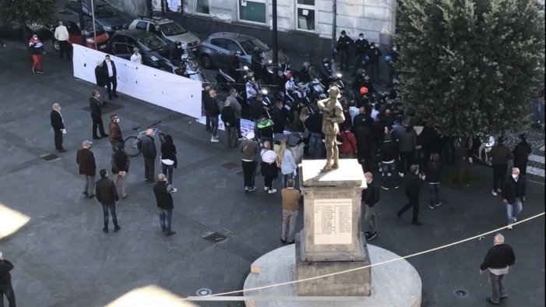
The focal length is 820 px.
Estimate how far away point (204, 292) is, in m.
14.51
